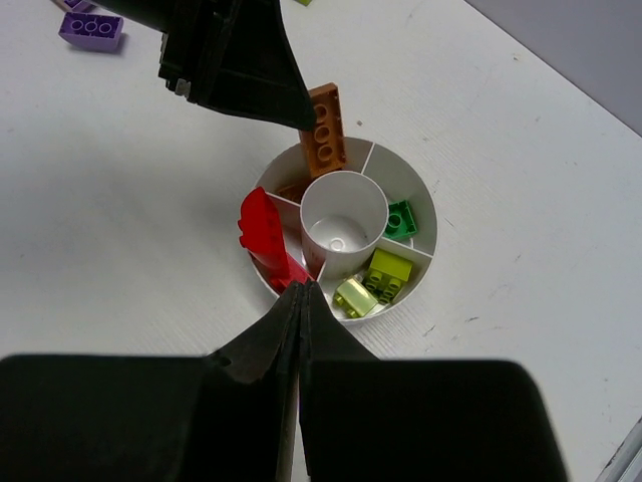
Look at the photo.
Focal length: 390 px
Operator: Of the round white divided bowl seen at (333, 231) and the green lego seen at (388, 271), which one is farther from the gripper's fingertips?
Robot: round white divided bowl
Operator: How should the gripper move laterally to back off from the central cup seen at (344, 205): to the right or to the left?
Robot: left
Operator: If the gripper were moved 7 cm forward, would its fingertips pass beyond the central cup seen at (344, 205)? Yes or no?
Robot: no
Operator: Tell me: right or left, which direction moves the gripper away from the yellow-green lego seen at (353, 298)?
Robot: left
